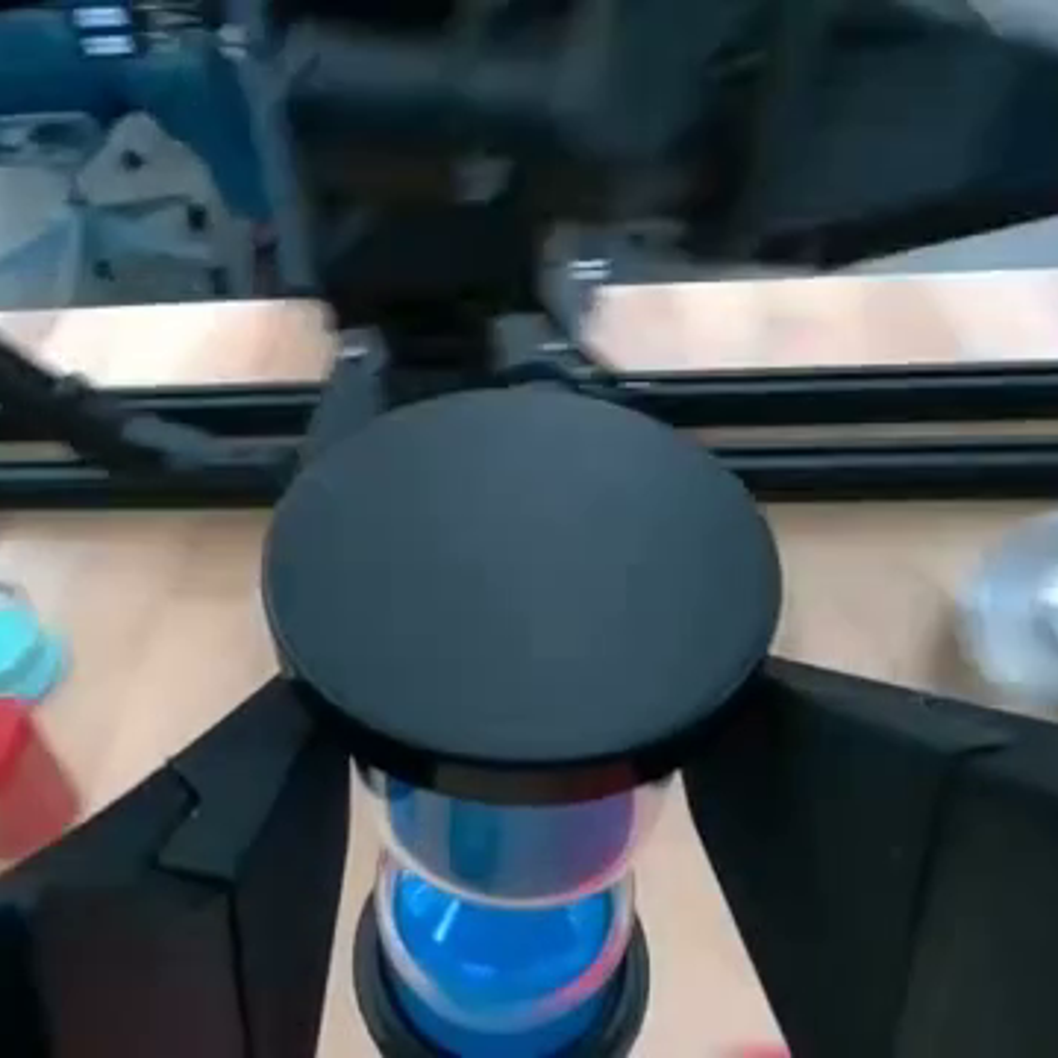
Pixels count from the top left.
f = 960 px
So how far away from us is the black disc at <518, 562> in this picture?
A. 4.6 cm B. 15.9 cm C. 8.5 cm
C
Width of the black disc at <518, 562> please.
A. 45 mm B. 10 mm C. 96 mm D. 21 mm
A
